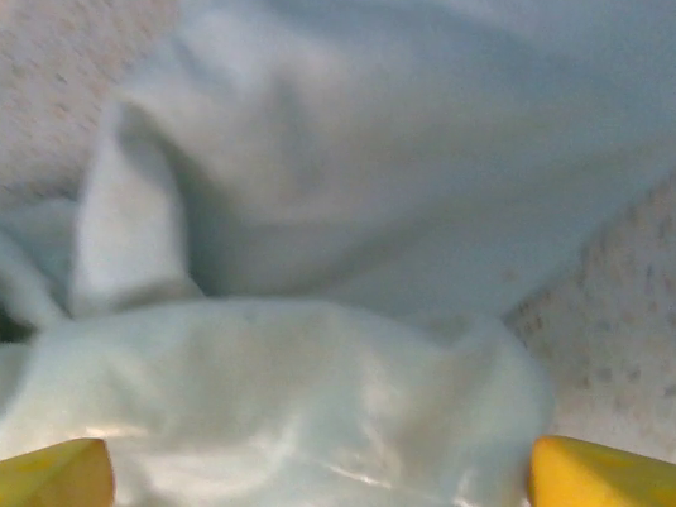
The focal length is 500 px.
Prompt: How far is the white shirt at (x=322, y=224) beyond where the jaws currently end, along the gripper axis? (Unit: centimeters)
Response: 7.5 cm.

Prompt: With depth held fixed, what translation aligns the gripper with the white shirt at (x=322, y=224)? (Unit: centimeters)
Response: Right 0.2 cm, up 2.0 cm.

